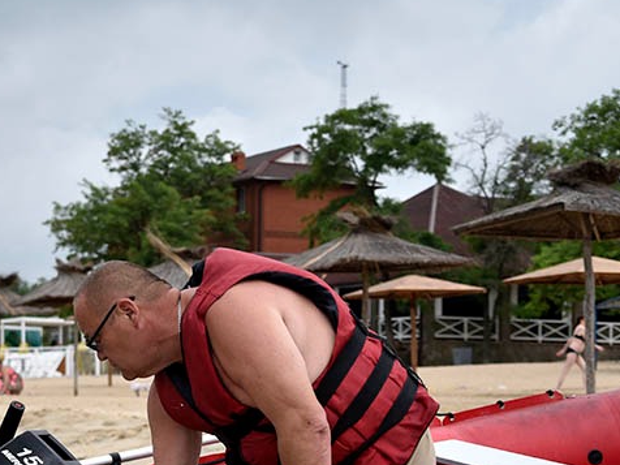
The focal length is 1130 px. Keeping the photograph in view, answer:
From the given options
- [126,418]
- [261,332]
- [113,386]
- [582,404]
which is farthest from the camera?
[113,386]

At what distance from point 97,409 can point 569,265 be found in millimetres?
7615

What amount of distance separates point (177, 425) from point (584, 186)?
9125 millimetres

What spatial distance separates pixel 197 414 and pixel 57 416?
10.8 metres

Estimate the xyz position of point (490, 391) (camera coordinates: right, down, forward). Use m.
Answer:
(2.21, 2.00, 14.60)

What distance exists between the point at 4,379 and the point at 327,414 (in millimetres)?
17789

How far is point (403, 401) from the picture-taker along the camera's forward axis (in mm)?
2662

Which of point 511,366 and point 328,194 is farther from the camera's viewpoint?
point 328,194

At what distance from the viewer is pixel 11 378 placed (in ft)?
63.0

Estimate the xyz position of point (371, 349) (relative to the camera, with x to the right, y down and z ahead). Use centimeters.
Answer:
(14, 27, 267)

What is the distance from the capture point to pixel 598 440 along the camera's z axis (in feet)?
17.0

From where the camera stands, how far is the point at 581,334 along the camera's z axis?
1770cm

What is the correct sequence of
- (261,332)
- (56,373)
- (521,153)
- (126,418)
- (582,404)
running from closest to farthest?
1. (261,332)
2. (582,404)
3. (126,418)
4. (56,373)
5. (521,153)

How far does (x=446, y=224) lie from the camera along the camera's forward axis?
31840 millimetres

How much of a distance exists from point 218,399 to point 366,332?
1.39 feet

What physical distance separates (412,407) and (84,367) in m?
24.4

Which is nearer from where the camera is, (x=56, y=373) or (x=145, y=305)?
(x=145, y=305)

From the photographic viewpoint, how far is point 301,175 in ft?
91.6

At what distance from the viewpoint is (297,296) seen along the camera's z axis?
258 cm

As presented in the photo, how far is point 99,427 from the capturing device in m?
11.1

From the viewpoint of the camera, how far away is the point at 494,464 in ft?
14.6

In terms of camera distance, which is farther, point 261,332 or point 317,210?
point 317,210

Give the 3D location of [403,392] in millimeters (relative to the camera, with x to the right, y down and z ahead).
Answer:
(211, 371, 2666)
